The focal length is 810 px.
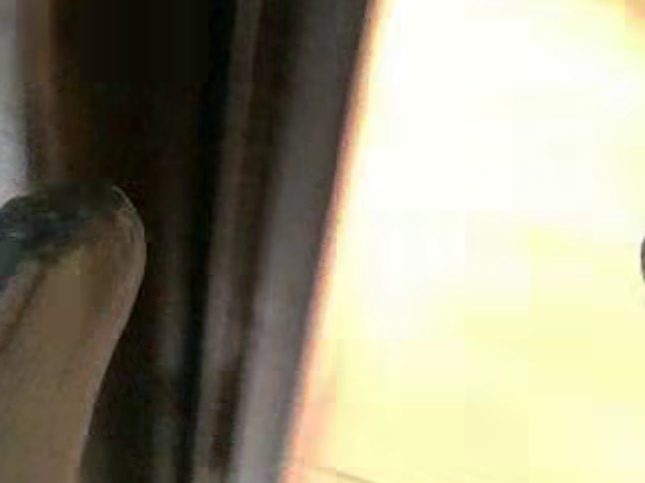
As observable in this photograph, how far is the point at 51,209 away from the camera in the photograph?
0.278 feet

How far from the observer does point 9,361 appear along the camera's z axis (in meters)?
0.066

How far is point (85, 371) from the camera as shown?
0.083m

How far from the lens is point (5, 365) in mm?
65

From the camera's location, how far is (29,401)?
69mm
